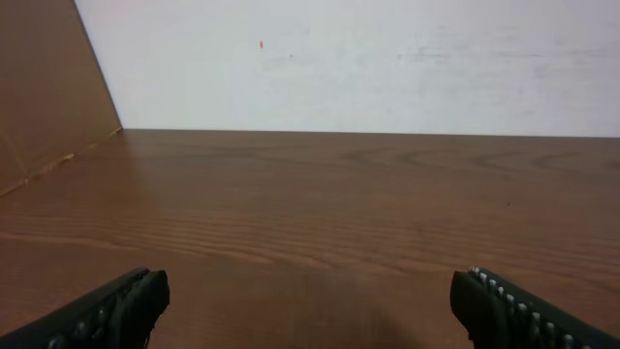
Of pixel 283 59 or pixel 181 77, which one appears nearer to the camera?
pixel 283 59

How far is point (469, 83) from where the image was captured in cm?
54.3

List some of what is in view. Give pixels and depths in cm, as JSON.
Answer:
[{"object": "wall", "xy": [387, 58], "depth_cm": 54.5}]

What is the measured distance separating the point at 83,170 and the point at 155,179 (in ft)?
0.515

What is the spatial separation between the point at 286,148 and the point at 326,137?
88 mm

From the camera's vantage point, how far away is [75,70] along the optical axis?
595 mm

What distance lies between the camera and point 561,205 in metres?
0.395

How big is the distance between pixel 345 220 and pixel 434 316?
15.1 cm

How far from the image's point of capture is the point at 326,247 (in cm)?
35.2

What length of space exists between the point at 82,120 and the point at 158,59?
192 millimetres

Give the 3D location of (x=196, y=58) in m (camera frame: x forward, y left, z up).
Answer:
(0.604, 0.224, 0.223)

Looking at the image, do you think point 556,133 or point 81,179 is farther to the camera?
point 556,133

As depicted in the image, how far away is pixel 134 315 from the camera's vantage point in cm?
8.5

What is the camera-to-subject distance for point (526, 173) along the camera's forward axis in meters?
0.463

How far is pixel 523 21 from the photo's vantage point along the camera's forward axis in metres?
0.486

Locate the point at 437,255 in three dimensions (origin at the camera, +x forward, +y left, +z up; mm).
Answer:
(333, -132, -86)

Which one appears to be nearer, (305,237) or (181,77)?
(305,237)

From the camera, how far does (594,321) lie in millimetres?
262
